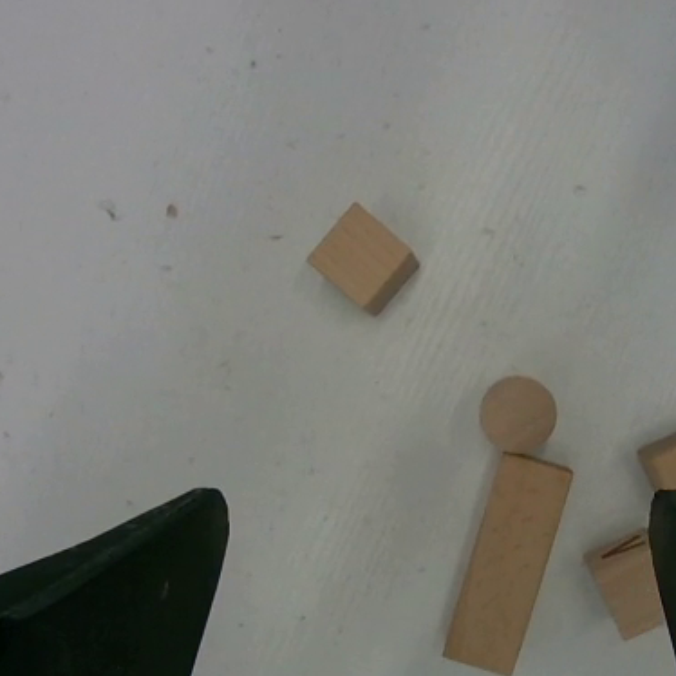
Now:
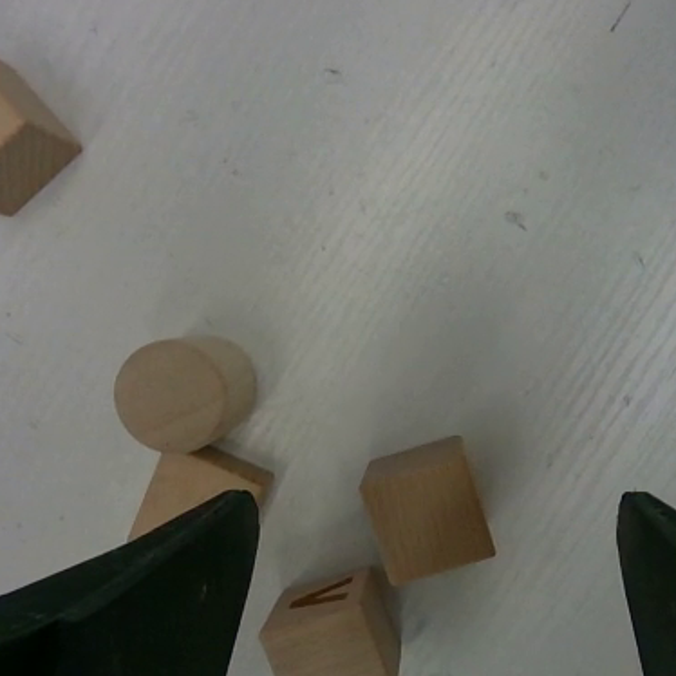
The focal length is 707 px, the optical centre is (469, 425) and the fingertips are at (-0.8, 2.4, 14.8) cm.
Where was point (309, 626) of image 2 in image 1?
[625, 565]
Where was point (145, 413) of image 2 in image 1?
[502, 427]
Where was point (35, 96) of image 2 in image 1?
[396, 236]
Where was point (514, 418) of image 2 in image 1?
out of view
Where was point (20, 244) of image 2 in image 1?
[383, 333]
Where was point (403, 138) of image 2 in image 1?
[631, 222]
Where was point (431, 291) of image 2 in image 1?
[666, 324]
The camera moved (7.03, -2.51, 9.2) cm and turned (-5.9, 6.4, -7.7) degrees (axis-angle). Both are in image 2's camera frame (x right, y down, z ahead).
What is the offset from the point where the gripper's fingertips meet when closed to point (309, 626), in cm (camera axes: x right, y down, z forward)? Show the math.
In image 1: (625, 565)
Lens distortion: small
With the camera's turn undone = (625, 565) rotated by (5.9, -6.4, 7.7) degrees = (528, 503)
Shift in x = 528 - 309 = 219 px
Pixels from centre = 528 - 469 = 59 px
Depth = (focal length * move right - pixels from centre * move ahead) / shift = (707 * 7.03 - 59 * 9.2) / 219 = (4970.21 - 542.8) / 219 = 4427.41 / 219 = 20.2 cm
Right of the camera = (x - centre x) * depth / focal length = (309 - 469) * 20.2 / 707 = -4.6 cm
Down from the camera = (y - centre y) * depth / focal length = (626 - 425) * 20.2 / 707 = 5.7 cm
From the fingertips = (right, down, depth) - fingertips = (-4.6, 5.7, 20.2) - (-0.8, 2.4, 14.8) = (-3.8, 3.3, 5.4) cm
Between the fingers? no
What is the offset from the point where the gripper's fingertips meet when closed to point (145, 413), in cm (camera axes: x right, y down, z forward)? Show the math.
In image 1: (502, 427)
Lens distortion: small
With the camera's turn undone = (502, 427) rotated by (5.9, -6.4, 7.7) degrees = (427, 353)
Shift in x = 427 - 145 = 282 px
Pixels from centre = 427 - 469 = -42 px
Depth = (focal length * move right - pixels from centre * move ahead) / shift = (707 * 7.03 - (-42) * 9.2) / 282 = (4970.21 - (-386.4)) / 282 = 5356.61 / 282 = 19.0 cm
Right of the camera = (x - centre x) * depth / focal length = (145 - 469) * 19.0 / 707 = -8.7 cm
Down from the camera = (y - centre y) * depth / focal length = (413 - 425) * 19.0 / 707 = -0.3 cm
From the fingertips = (right, down, depth) - fingertips = (-8.7, -0.3, 19.0) - (-0.8, 2.4, 14.8) = (-7.9, -2.7, 4.2) cm
Between the fingers? no
